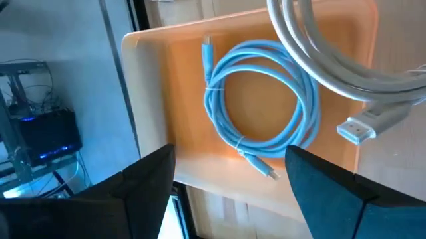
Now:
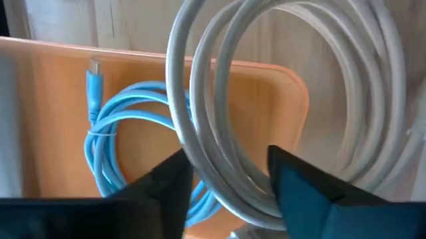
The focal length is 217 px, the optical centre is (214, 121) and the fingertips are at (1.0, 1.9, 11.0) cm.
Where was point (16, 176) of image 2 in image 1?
[162, 125]
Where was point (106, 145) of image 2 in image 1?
[218, 98]
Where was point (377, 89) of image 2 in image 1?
out of view
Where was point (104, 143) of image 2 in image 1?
[217, 96]
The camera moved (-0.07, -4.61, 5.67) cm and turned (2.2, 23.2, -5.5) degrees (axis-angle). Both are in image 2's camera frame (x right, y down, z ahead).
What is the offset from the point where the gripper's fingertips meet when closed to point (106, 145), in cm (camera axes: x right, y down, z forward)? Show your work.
Match in image 1: (218, 98)
Lens distortion: small
With the camera's turn undone = (218, 98) rotated by (-2.2, -23.2, 5.5) degrees = (128, 101)
Disparity in y = 101 - 145 = -44 px
Pixels from centre = 101 - 121 = -20 px
Depth = (focal length · move down - pixels from centre · move ahead) / disparity = (217 · (-4.61) - (-20) · 5.67) / (-44) = (-1000.37 - (-113.4)) / (-44) = -886.97 / (-44) = 20.2 cm
Right of the camera ≈ -10.2 cm
Down from the camera ≈ 2.2 cm
Offset = (right, down, depth) - fingertips = (-10.2, 2.2, 20.2) - (1.0, 1.9, 11.0) = (-11.2, 0.3, 9.2) cm
Between the fingers? no
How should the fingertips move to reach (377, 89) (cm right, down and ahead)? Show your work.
Match in image 1: out of view, so can't triangulate
Estimated depth ≈ 12.9 cm
Right of the camera ≈ 9.9 cm
Down from the camera ≈ -2.0 cm
Offset = (right, down, depth) - fingertips = (9.9, -2.0, 12.9) - (1.0, 1.9, 11.0) = (8.9, -3.9, 1.9) cm
Between the fingers? no
